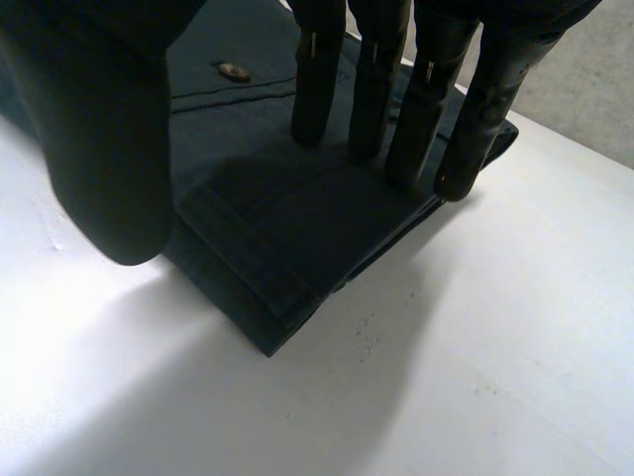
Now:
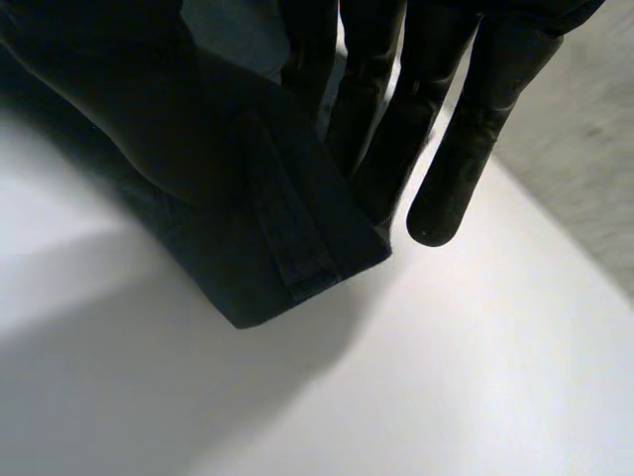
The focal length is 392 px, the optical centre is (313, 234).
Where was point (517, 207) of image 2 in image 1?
out of view
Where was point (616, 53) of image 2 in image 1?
out of view
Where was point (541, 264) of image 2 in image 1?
out of view
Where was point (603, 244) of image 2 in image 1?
out of view
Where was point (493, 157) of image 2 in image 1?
[596, 151]
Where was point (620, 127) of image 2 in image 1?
out of view
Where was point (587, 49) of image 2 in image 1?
out of view
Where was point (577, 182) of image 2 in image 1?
out of view
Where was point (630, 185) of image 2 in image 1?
out of view
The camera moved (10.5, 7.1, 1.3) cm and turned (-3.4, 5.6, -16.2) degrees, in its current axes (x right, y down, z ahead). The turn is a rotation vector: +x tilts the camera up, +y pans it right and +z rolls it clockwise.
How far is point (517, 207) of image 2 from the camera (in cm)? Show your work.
In image 1: out of view, so can't triangulate
Depth ≈ 51.3 cm
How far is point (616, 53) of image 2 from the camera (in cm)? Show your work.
In image 1: out of view, so can't triangulate
Depth ≈ 46.3 cm
